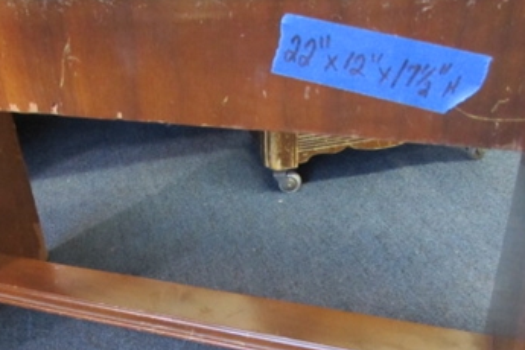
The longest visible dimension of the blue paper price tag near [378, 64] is 113 millimeters.
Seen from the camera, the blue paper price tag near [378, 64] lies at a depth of 513 millimeters.
